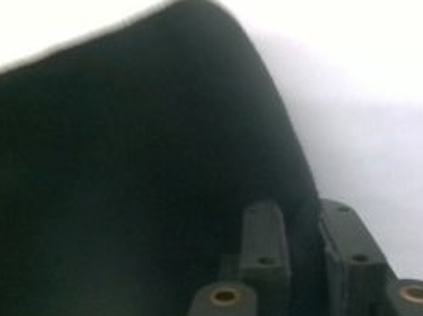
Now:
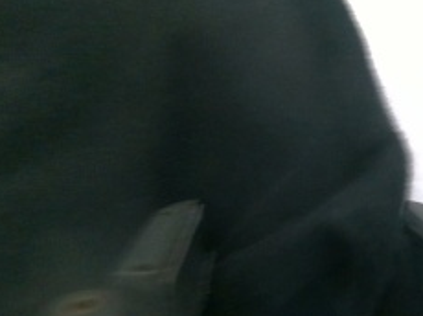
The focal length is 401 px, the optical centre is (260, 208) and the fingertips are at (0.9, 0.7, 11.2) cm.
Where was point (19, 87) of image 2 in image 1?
[12, 175]
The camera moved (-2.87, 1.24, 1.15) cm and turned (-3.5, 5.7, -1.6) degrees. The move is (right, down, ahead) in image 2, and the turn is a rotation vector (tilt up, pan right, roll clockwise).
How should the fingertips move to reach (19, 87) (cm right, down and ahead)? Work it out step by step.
Same point in image 1: (12, 175)
Lens distortion: small
Corrected for the turn = (12, 175) rotated by (3.5, -5.7, 1.6) degrees = (-48, 139)
Disparity in x = -48 - 19 = -67 px
Pixels from centre = -48 - 260 = -308 px
Depth = (focal length * move right - pixels from centre * move ahead) / disparity = (401 * (-2.87) - (-308) * 1.15) / (-67) = (-1150.87 - (-354.2)) / (-67) = -796.67 / (-67) = 11.9 cm
Right of the camera = (x - centre x) * depth / focal length = (19 - 260) * 11.9 / 401 = -7.2 cm
Down from the camera = (y - centre y) * depth / focal length = (87 - 208) * 11.9 / 401 = -3.6 cm
Offset = (right, down, depth) - fingertips = (-7.2, -3.6, 11.9) - (0.9, 0.7, 11.2) = (-8.1, -4.3, 0.7) cm
Between the fingers? no
